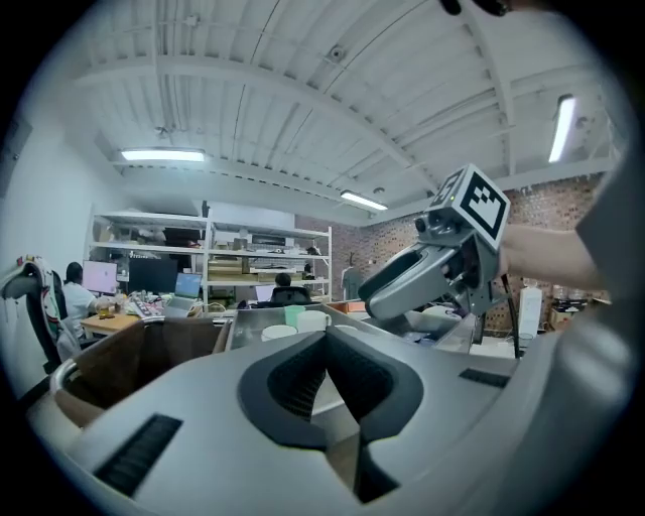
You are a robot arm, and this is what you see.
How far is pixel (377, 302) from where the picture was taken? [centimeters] About 12 centimeters from the camera.
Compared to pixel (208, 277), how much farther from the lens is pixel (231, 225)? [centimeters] Just about 26 centimeters.
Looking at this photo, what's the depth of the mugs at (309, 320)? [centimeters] 37 centimeters.
